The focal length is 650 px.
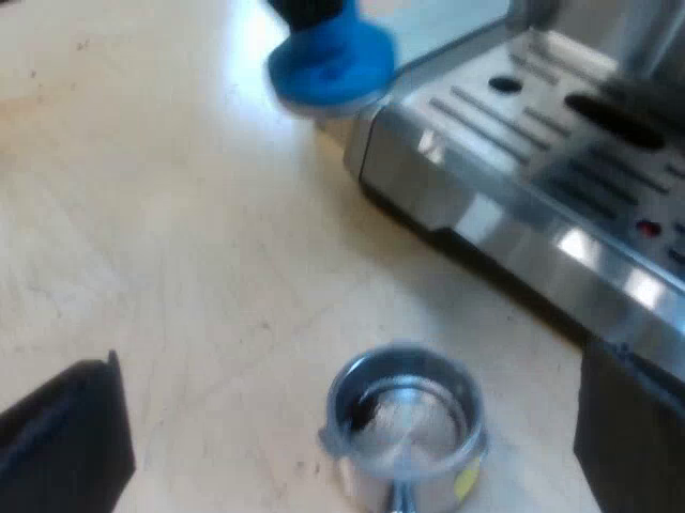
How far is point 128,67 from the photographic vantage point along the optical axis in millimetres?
478

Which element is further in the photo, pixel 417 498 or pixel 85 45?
pixel 85 45

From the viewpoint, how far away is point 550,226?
28.8 centimetres

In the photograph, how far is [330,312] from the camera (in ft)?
1.065

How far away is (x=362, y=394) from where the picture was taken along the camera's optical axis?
26.8 cm

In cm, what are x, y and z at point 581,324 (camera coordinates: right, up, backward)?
(10.5, -2.6, -30.0)

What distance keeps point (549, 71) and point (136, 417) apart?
0.912 feet

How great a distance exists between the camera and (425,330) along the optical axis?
0.317 metres

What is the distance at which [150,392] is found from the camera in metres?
0.295

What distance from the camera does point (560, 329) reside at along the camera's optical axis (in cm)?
31.7

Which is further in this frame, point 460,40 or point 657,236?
point 460,40

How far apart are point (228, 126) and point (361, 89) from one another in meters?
0.213

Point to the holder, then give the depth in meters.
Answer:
[412, 428], 0.274 meters

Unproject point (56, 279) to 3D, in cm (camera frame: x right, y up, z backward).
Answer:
(-15.3, -0.6, -34.1)

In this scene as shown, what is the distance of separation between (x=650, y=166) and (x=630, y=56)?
0.260 feet

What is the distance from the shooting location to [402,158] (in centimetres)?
33.7

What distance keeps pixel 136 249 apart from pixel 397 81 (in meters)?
0.171

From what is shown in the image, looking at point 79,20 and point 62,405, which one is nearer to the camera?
point 62,405
